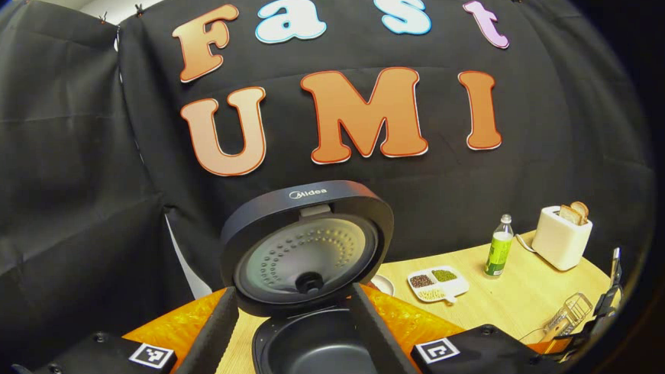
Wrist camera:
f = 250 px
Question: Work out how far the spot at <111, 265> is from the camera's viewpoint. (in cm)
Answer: 48.2 centimeters.

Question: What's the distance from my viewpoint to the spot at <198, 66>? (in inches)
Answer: 26.1 inches or so.

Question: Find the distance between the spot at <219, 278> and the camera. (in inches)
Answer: Approximately 39.0 inches.

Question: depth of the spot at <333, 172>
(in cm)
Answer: Somewhere near 74.6 centimeters.

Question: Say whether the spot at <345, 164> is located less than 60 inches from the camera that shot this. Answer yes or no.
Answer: yes

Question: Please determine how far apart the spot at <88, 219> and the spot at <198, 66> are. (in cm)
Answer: About 68.8 centimeters.

